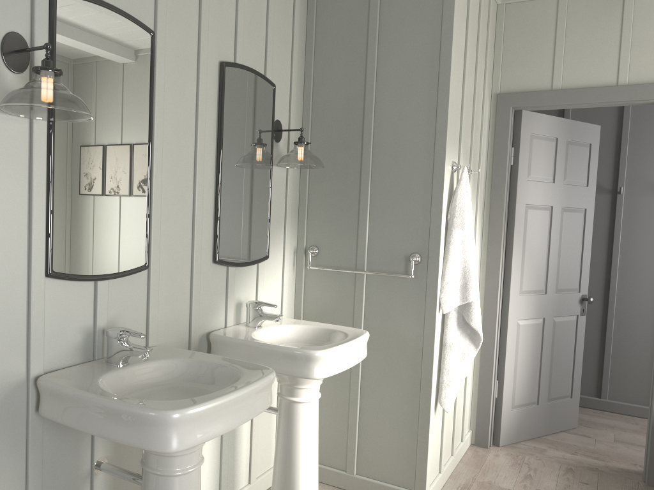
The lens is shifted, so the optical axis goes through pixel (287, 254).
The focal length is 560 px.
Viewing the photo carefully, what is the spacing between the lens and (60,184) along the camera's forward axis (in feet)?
5.49

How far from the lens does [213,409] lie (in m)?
1.50

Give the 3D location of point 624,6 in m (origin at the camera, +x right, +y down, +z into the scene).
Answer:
(1.86, -1.36, 3.10)

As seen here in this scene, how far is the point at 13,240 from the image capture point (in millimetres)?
1572

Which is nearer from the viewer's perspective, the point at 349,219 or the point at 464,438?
the point at 349,219

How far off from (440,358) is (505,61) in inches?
74.0

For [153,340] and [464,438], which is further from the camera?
[464,438]

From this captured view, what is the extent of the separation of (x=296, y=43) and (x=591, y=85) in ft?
5.65

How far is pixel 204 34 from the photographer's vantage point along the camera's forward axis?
220cm

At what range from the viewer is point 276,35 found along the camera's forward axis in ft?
8.81

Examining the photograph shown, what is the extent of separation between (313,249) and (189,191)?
3.04 feet

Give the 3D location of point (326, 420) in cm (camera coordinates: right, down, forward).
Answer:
(20, 88, 296)

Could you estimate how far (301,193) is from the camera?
9.76 ft

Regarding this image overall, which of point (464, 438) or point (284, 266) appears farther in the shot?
point (464, 438)

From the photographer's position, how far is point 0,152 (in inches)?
59.9

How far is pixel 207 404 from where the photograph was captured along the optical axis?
1.48 metres

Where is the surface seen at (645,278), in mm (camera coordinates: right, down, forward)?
(2671, 184, 4213)

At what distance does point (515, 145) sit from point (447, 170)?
1082 mm

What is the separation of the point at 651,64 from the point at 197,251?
8.74ft

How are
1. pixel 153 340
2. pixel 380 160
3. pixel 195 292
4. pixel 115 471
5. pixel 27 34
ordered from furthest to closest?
pixel 380 160 → pixel 195 292 → pixel 153 340 → pixel 115 471 → pixel 27 34

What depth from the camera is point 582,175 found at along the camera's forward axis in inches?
148

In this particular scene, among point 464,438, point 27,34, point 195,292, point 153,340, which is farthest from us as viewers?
point 464,438

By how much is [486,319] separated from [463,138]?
124cm
